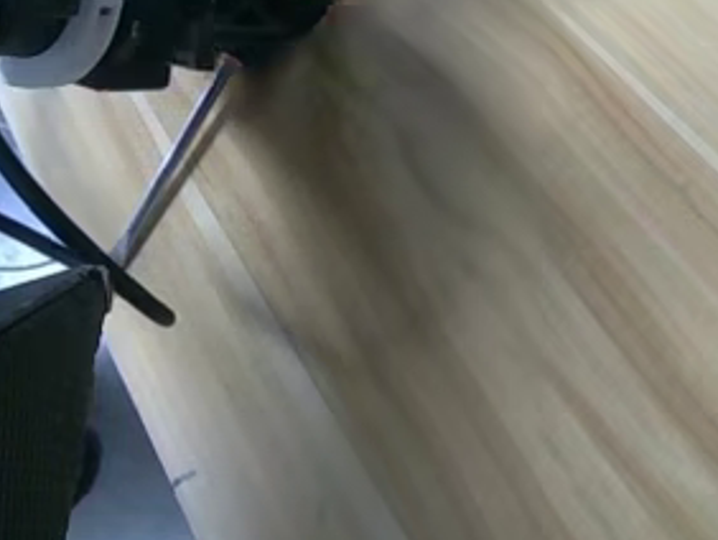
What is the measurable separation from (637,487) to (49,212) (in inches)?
7.40

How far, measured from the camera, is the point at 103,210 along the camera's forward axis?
377 mm

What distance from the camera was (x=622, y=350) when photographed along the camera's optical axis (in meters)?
0.290

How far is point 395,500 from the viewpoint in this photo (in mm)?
295

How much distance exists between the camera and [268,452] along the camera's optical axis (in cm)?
31.5

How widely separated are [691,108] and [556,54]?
50mm

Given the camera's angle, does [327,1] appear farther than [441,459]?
Yes

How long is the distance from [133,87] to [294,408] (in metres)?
0.112

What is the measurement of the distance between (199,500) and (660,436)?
0.140 meters

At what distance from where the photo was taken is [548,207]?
12.48 inches

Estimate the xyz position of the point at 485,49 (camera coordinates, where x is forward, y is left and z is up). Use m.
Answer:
(0.349, -0.044, 0.078)

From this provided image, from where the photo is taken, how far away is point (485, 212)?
32.3 cm

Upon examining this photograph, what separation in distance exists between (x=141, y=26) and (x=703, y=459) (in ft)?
0.658

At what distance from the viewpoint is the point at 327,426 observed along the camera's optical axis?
0.312 m

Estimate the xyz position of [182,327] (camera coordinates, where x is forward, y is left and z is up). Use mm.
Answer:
(345, 60, -19)

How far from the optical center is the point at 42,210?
11.90 inches

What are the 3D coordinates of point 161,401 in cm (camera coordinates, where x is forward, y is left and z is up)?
(33.7, 6.5, -4.3)

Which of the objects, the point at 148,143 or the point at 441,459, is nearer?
the point at 441,459

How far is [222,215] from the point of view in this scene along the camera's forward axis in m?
0.358

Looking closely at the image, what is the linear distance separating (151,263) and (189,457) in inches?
2.92
